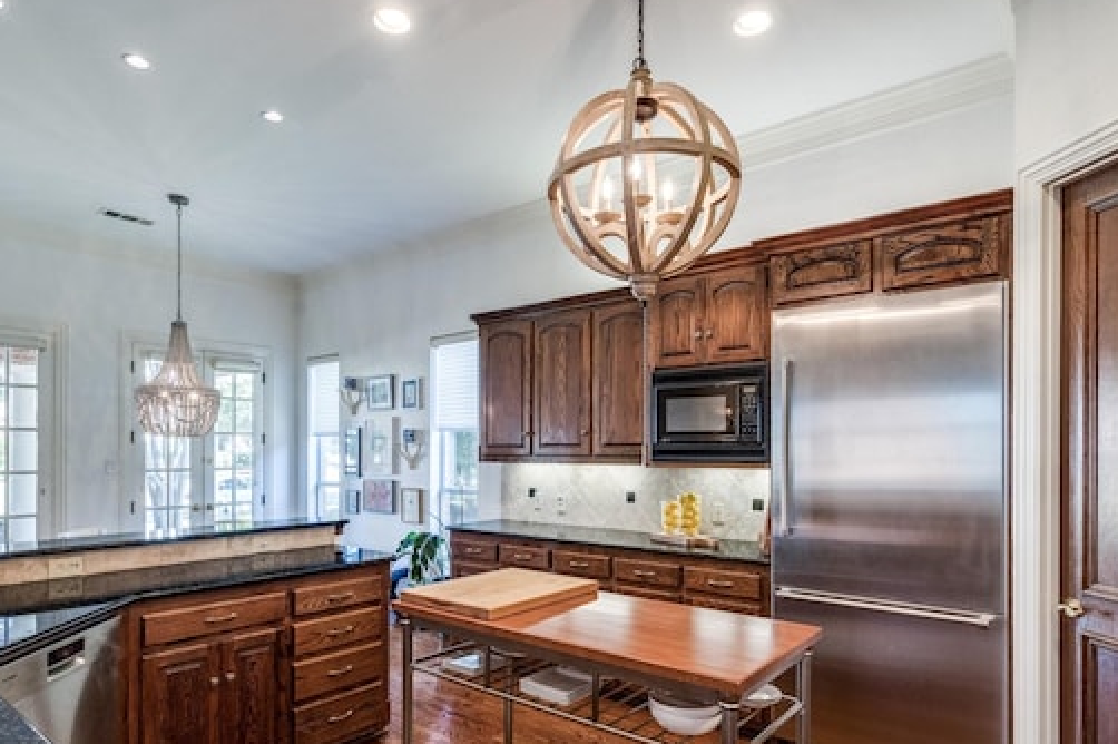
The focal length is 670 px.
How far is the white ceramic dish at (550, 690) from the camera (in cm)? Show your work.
Edges: (521, 678), (589, 696)
Real size ≈ 24.2 cm
Size in the image = √((589 - 521)² + (696 - 678)²) = 70 px
Depth = focal length · real size / size in the image = 670 · 24.2 / 70 = 231.6 cm
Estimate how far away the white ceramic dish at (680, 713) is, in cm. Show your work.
Edges: (648, 707), (722, 719)
Real size ≈ 21.6 cm
Size in the image = √((722 - 648)² + (719 - 707)²) = 75 px
Depth = focal length · real size / size in the image = 670 · 21.6 / 75 = 193.0 cm
